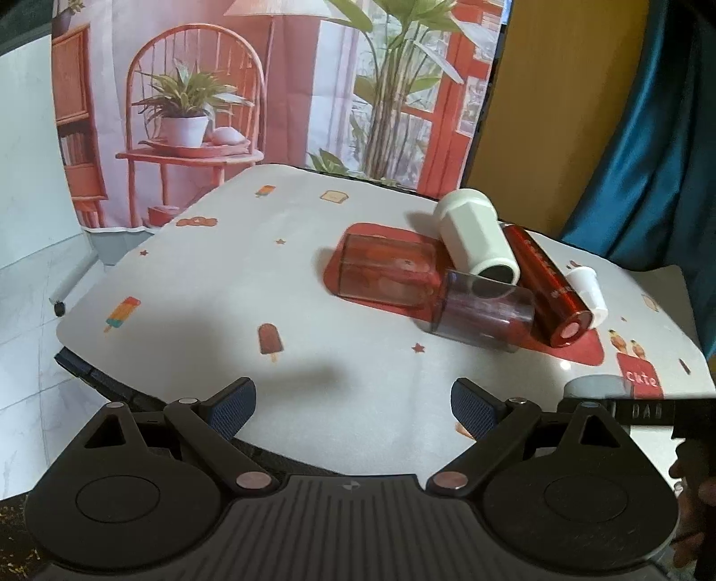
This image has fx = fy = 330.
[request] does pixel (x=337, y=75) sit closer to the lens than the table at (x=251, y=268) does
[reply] Nope
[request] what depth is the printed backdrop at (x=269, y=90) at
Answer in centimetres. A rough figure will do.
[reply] 64 cm
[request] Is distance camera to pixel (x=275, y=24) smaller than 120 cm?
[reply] Yep
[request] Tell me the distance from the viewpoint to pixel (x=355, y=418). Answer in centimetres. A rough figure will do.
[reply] 26 cm
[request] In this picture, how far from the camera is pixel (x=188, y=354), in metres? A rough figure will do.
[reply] 0.27 m
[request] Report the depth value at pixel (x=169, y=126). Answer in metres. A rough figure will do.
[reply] 0.69 m
